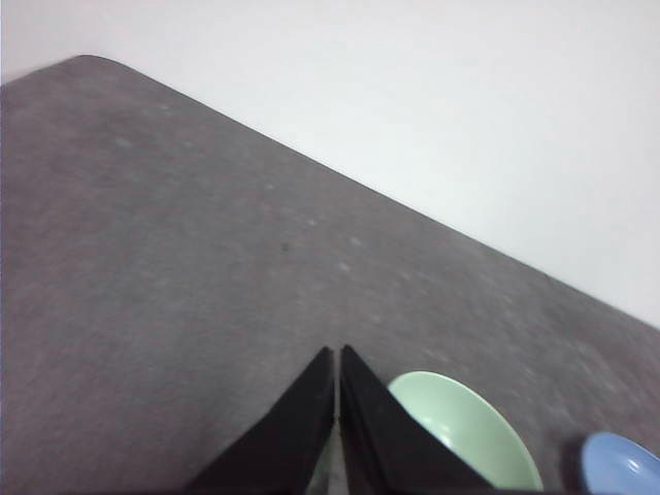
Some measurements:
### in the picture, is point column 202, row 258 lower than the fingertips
no

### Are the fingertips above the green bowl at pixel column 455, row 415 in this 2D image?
yes

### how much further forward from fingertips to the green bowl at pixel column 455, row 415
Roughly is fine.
approximately 21 centimeters

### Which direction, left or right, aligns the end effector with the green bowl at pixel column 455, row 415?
right

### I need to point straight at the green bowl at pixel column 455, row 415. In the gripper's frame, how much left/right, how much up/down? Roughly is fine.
10 centimeters right and 20 centimeters down

